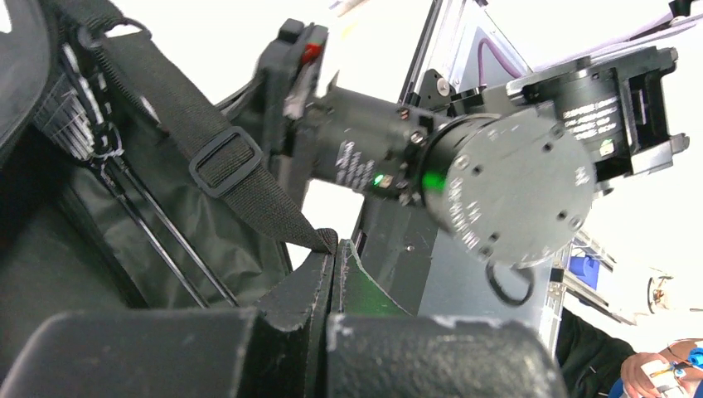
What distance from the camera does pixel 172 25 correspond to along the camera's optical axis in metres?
0.361

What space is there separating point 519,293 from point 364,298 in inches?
28.92

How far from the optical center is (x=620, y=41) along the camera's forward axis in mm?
691

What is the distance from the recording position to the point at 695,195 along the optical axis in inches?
32.14

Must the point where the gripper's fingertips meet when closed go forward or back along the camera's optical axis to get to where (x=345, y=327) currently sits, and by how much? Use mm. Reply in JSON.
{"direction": "back", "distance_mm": 116}

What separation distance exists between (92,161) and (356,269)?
27.3 cm

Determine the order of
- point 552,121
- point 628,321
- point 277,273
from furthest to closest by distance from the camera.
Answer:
point 628,321 → point 277,273 → point 552,121

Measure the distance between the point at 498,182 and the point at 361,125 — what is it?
0.084 meters

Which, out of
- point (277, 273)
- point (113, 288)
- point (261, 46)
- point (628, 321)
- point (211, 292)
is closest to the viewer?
point (113, 288)

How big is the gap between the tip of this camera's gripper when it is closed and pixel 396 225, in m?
0.386

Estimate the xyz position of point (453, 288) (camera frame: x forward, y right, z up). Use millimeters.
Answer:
(598, 173, -143)

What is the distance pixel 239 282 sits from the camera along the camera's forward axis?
0.351m

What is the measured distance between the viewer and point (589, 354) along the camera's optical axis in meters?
0.984

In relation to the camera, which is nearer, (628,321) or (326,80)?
(326,80)

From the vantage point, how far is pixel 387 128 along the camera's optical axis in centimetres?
19.3

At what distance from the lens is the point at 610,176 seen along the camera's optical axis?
19.5cm

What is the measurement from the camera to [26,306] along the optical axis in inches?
10.56

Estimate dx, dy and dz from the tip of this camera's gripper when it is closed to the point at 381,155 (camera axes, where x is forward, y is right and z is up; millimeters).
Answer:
(45, 23, 43)

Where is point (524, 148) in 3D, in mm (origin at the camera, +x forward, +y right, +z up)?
(130, 64, 20)

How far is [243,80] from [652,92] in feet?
1.191

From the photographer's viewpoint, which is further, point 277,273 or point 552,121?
point 277,273

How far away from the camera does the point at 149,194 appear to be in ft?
1.004

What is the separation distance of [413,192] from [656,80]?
5.52 inches

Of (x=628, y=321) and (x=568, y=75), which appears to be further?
(x=628, y=321)

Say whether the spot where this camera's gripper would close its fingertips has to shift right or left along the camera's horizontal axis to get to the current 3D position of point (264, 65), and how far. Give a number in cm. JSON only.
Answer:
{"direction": "left", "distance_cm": 3.3}

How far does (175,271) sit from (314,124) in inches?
8.89

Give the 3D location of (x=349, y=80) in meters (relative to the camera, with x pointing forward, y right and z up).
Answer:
(0.488, 0.000, 0.167)
